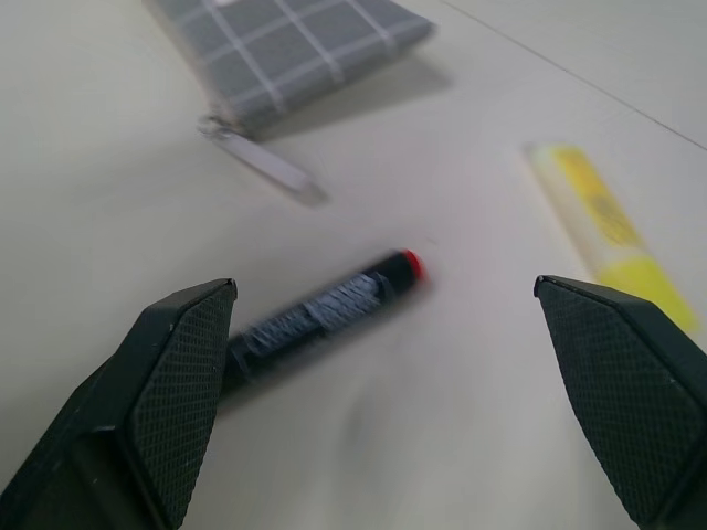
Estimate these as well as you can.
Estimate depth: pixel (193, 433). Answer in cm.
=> roughly 7.3 centimetres
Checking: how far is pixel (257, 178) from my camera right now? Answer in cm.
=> roughly 19.4 centimetres
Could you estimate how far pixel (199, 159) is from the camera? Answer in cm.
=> roughly 19.7 centimetres
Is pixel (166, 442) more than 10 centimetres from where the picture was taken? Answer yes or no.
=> no
